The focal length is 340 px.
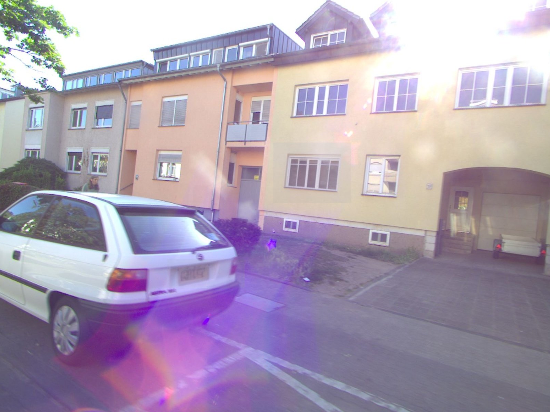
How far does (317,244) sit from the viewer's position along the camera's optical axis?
12.7 meters

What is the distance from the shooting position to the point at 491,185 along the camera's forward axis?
1547 centimetres

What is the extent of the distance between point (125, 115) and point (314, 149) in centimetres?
1387

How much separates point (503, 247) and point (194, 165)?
1457cm

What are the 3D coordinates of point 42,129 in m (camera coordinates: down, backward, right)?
(-5.47, -25.99, -17.29)

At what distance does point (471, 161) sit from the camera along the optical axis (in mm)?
11264

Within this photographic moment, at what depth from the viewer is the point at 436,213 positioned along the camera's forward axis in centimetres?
1173

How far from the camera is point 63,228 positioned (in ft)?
11.5

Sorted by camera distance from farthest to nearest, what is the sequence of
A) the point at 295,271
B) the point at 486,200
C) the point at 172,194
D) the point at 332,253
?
the point at 172,194
the point at 486,200
the point at 332,253
the point at 295,271

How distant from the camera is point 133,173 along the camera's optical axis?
22667 millimetres

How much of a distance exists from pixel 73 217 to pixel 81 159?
24342 mm

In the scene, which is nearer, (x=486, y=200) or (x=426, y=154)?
(x=426, y=154)

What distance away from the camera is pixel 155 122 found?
802 inches

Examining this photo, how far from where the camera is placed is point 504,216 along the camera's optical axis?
15.5 m

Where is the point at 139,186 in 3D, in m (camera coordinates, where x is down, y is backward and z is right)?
(-1.10, -20.75, -8.13)

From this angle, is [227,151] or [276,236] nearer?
[276,236]

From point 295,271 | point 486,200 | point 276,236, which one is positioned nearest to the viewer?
point 295,271

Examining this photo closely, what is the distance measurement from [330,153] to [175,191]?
9367mm

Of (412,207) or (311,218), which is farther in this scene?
(311,218)

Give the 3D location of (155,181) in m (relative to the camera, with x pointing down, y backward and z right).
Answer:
(-1.35, -20.05, -6.97)

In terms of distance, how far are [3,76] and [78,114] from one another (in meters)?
18.2

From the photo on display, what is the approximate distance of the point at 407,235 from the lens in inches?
487

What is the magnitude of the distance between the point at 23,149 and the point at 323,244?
33.5 meters
